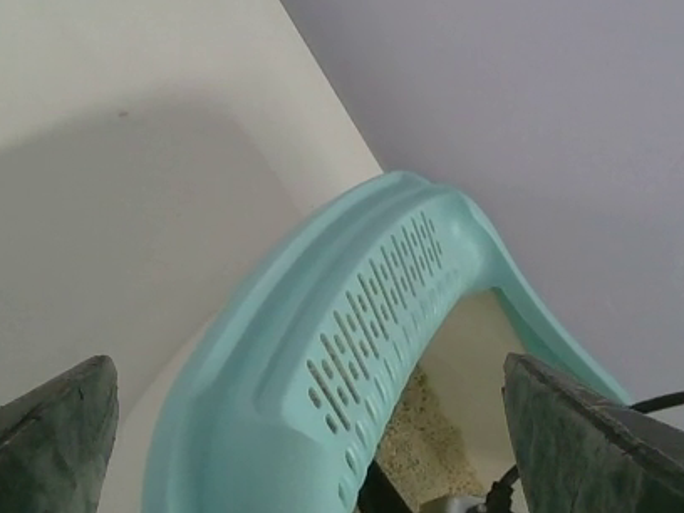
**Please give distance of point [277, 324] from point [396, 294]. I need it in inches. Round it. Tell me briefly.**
Looks like 3 in.

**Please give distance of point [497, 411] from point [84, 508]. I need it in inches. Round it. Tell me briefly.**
Looks like 14 in.

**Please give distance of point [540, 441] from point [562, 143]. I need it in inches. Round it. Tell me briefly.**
Looks like 21 in.

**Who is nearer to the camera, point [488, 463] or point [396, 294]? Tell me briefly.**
Point [396, 294], it seems.

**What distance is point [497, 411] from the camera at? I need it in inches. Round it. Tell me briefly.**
Roughly 17 in.

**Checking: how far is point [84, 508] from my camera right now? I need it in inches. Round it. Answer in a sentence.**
It's roughly 5 in from the lens.

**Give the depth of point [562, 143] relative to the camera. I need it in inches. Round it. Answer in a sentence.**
Its depth is about 24 in.

